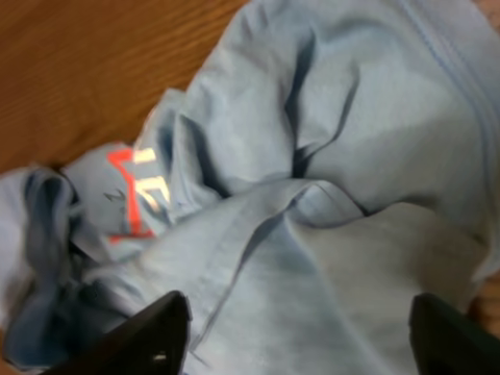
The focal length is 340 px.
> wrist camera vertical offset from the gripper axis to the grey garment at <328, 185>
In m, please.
0.006 meters up.
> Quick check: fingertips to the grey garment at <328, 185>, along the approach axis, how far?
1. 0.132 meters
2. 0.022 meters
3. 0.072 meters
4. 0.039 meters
3
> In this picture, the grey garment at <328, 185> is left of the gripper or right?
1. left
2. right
2
